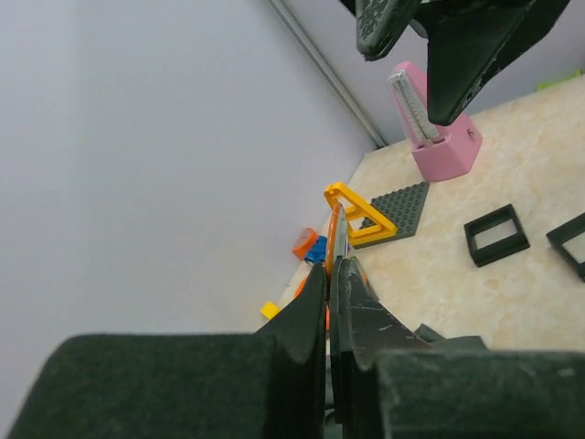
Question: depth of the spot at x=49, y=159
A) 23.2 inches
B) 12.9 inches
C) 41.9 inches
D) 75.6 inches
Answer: A)

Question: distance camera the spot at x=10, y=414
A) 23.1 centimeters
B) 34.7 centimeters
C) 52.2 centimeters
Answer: C)

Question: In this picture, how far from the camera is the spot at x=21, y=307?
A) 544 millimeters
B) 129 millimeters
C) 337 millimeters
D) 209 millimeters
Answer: A)

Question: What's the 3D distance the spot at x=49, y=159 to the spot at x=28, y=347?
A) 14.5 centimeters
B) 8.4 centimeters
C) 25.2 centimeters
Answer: C)

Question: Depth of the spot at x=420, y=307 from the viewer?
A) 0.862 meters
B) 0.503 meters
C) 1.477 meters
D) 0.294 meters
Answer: B)

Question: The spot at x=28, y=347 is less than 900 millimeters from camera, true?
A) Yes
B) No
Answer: A)

